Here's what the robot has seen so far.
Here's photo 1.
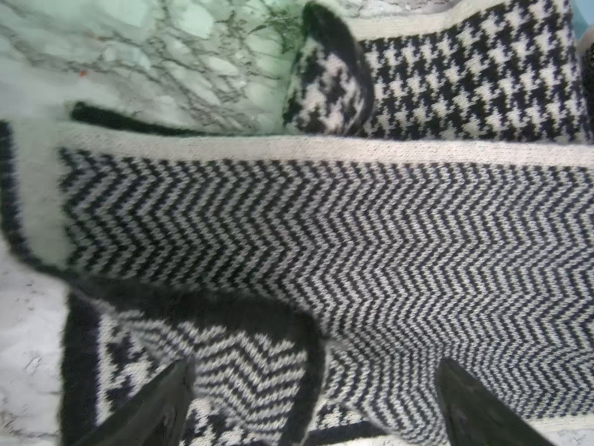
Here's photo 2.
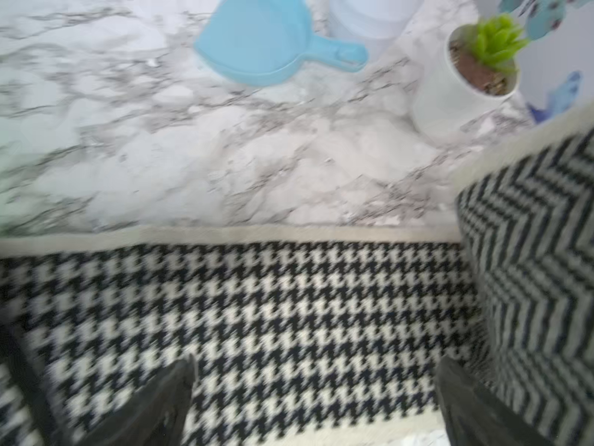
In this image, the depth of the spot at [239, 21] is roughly 32.3 cm.
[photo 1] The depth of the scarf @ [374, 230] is 17.2 cm.
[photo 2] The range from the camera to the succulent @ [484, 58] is 25.1 cm.
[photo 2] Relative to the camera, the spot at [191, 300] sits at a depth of 24.4 cm.
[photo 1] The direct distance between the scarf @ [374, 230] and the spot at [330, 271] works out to 4.1 cm.
